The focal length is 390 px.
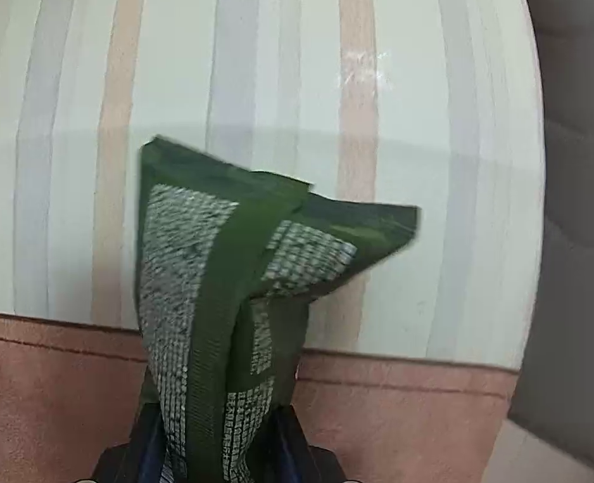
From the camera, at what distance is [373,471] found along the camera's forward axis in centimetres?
14.2

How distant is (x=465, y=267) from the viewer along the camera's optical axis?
0.140 meters

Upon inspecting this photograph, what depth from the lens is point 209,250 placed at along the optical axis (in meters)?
0.080

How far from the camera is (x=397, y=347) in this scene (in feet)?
0.460

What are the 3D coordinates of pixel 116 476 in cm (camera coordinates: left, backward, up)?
(3.5, -6.1, -4.6)

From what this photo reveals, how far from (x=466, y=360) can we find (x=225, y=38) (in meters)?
0.153

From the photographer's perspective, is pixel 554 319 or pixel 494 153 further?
pixel 494 153

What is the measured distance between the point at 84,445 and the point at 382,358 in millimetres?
135

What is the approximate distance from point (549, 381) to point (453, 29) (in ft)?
0.452

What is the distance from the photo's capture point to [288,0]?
0.433 ft

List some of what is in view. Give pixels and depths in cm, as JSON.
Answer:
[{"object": "green packet", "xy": [220, 317], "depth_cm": 7.9}]

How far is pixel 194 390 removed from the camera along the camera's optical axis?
0.267 ft

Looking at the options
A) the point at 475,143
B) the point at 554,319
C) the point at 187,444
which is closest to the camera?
the point at 187,444

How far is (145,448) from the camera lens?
73mm

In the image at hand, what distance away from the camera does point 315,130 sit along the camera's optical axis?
13.5 cm

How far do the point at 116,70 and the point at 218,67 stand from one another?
40 mm

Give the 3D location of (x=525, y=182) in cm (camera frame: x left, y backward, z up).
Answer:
(-9.4, -13.9, 2.8)

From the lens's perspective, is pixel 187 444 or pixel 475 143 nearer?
pixel 187 444
